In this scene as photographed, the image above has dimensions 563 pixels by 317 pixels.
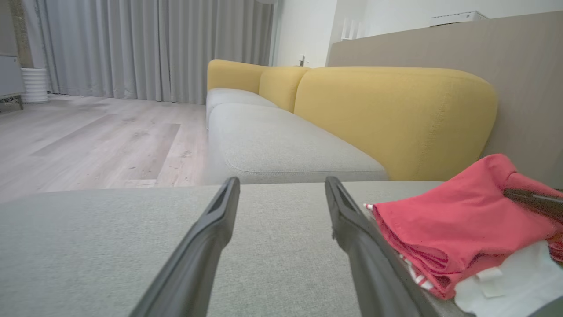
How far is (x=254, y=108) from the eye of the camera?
130.5 centimetres

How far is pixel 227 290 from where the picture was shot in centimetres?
19.2

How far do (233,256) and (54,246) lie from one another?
0.189 meters

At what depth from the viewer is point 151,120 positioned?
6.953 ft

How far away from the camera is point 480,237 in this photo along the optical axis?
0.751 ft

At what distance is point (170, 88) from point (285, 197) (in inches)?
136.78

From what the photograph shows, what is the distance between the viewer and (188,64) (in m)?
3.120

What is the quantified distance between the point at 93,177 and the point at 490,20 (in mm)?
1802

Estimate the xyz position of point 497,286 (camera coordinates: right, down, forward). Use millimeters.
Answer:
(217, 120, 201)

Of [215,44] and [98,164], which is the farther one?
[215,44]

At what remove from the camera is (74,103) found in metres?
2.363

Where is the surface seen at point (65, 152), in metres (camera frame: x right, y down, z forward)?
(-1.268, -0.086, 1.211)

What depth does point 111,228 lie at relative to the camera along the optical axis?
0.249 meters

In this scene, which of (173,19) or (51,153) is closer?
(51,153)

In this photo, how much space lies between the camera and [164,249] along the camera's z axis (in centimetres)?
22.7

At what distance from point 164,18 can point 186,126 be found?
1.884 metres

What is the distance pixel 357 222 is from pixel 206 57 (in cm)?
366.7

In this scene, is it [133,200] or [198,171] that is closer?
[133,200]

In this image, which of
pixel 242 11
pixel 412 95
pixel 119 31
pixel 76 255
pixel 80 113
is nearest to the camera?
pixel 76 255

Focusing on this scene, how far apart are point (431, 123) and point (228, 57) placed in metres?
3.278

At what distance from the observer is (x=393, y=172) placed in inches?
29.66

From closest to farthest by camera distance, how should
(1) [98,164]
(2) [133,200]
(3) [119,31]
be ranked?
(2) [133,200], (1) [98,164], (3) [119,31]

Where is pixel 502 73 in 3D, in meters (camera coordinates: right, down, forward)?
(0.757, -0.323, 0.691)
